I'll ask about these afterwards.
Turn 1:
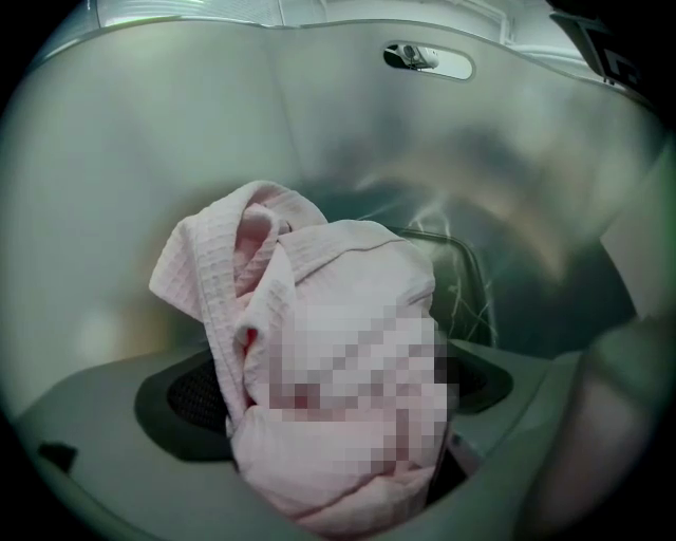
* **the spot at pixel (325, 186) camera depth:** 27.6 cm
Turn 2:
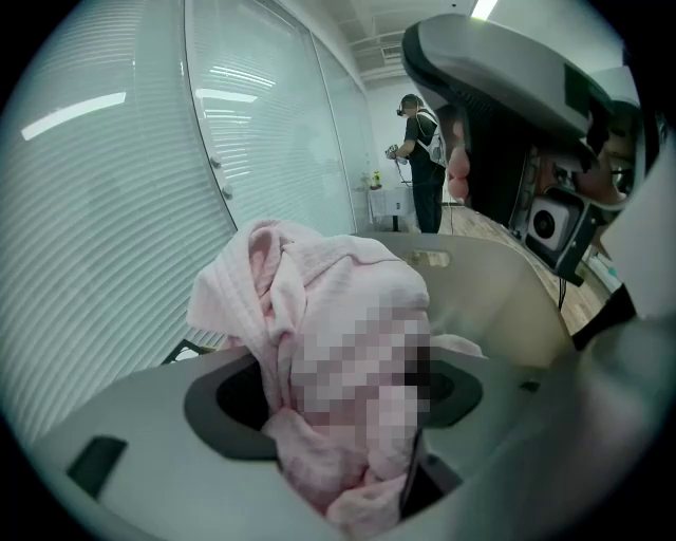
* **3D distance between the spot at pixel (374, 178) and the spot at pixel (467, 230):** 150.2 cm
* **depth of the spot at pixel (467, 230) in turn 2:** 184.8 cm
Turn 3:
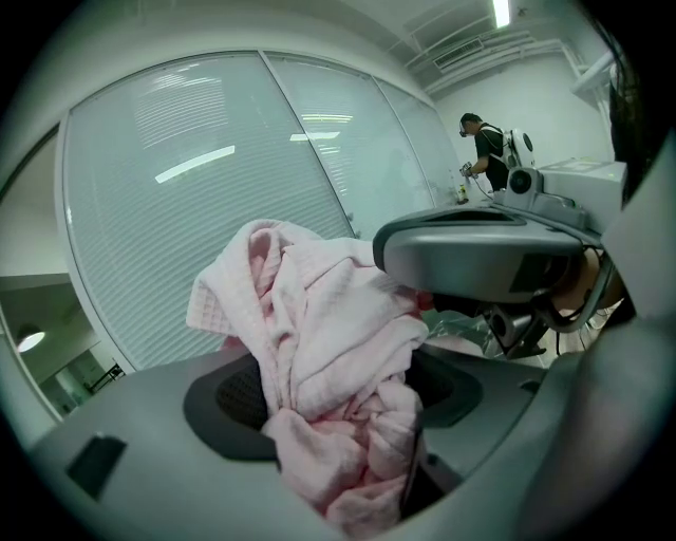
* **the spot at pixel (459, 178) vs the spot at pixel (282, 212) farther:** the spot at pixel (459, 178)
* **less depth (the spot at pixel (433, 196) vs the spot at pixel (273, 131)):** the spot at pixel (273, 131)
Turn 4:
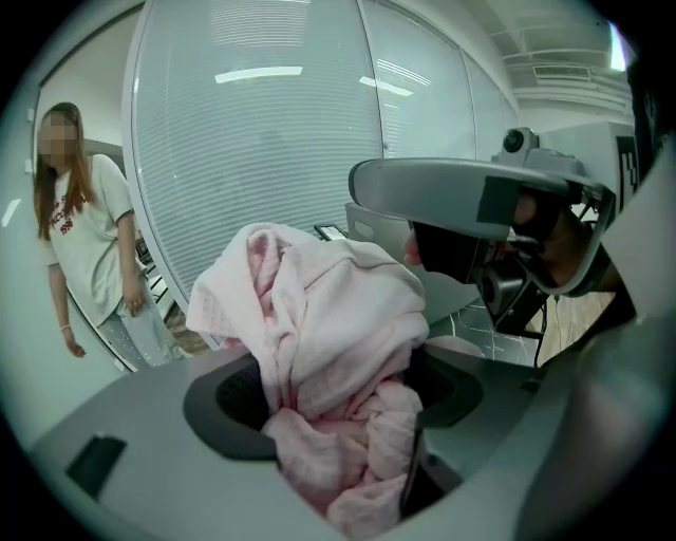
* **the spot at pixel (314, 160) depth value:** 58.4 cm
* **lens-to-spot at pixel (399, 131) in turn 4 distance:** 64.9 cm
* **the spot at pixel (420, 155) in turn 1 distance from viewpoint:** 22.2 cm
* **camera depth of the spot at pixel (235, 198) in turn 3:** 47.5 cm
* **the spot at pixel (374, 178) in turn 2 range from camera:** 202.8 cm
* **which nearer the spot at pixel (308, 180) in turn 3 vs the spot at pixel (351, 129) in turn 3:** the spot at pixel (308, 180) in turn 3
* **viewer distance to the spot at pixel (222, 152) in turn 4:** 43.0 cm
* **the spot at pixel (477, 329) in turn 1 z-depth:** 13.9 cm
